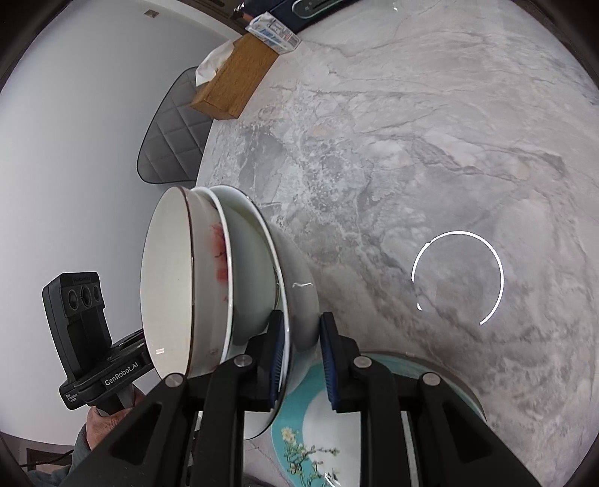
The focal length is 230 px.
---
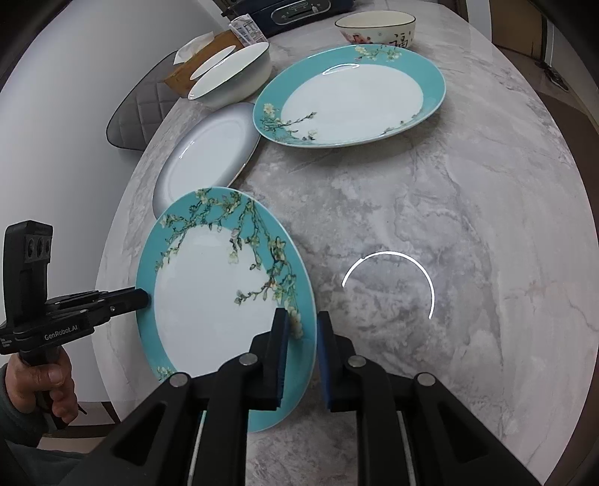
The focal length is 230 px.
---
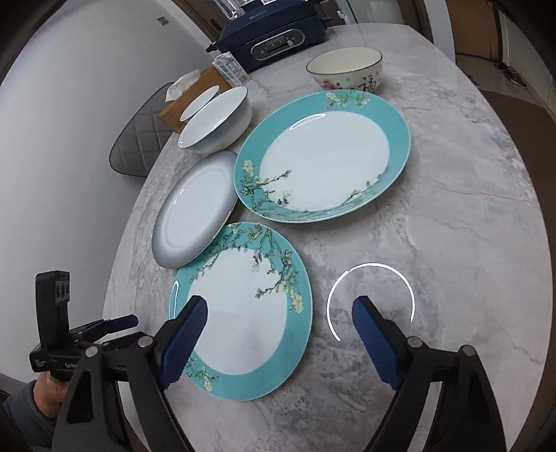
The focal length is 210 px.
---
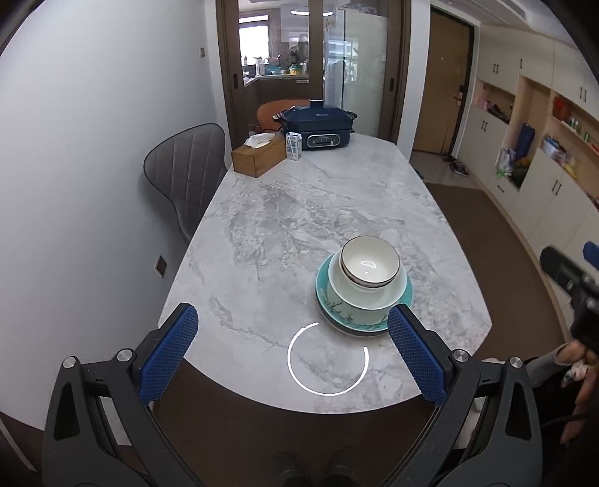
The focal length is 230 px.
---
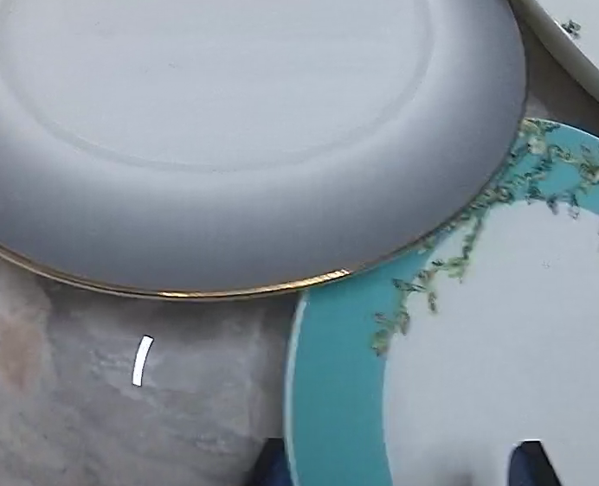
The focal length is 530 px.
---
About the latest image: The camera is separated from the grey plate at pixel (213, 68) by 15.7 cm.
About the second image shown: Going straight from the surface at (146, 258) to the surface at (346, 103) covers 26.2 cm.
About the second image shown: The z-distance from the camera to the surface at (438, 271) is 13.5 cm.
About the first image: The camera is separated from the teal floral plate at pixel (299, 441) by 18.8 cm.
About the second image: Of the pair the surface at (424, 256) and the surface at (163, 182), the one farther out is the surface at (163, 182).
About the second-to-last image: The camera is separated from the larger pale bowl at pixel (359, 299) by 38.9 cm.
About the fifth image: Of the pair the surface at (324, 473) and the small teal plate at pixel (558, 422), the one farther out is the small teal plate at pixel (558, 422).
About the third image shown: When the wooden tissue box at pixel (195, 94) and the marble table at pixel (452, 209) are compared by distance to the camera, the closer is the marble table.
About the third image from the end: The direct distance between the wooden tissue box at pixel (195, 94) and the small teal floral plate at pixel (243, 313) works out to 55.7 cm.
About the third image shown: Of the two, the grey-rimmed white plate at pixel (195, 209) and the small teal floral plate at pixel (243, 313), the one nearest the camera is the small teal floral plate.
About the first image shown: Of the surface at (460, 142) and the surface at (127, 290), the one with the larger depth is the surface at (127, 290).
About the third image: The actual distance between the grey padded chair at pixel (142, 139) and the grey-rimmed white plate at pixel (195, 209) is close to 72.6 cm.
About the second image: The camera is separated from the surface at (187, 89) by 39.2 cm.
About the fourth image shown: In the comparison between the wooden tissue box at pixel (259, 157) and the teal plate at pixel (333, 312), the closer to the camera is the teal plate.
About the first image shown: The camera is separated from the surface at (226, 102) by 37.4 cm.
